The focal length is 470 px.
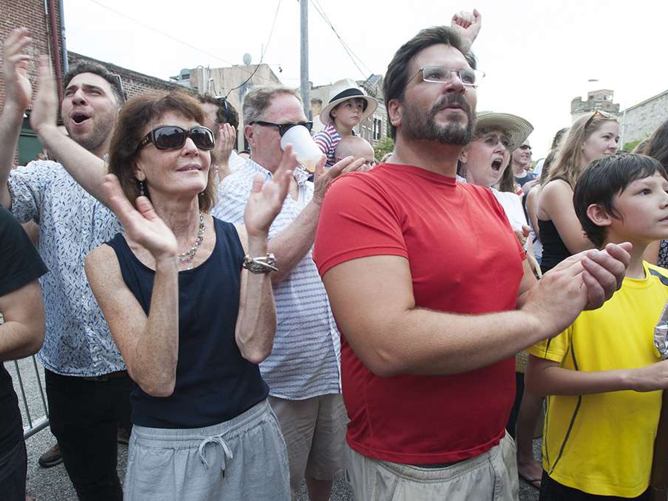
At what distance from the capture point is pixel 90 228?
93.8 inches

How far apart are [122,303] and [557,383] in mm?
1571

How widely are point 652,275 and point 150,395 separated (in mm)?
2055

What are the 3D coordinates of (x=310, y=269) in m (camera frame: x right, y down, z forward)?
(-0.11, 0.09, 2.31)

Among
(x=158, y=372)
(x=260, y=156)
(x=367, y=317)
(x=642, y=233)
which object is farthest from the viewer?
(x=260, y=156)

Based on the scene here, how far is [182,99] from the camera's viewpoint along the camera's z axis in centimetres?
187

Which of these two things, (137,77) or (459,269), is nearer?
(459,269)

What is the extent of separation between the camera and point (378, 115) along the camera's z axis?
4168 centimetres

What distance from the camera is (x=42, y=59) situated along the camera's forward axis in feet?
6.51

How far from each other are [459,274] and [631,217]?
100 centimetres

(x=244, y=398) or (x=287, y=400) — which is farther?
(x=287, y=400)

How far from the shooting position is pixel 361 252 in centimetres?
126

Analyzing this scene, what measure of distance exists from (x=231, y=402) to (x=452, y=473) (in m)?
0.80

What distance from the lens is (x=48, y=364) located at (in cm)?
245

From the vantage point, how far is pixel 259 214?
1688mm

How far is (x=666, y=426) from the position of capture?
165 cm

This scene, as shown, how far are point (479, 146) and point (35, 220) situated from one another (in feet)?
8.81

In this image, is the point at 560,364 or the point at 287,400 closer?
the point at 560,364

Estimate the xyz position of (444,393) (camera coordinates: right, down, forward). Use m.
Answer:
(0.33, 0.43, 1.39)

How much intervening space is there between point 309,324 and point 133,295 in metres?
0.86

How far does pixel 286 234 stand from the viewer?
6.79 feet

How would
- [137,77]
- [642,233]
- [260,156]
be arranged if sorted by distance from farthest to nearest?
[137,77] → [260,156] → [642,233]

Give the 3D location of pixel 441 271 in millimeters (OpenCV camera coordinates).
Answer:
(316, 60, 1343)
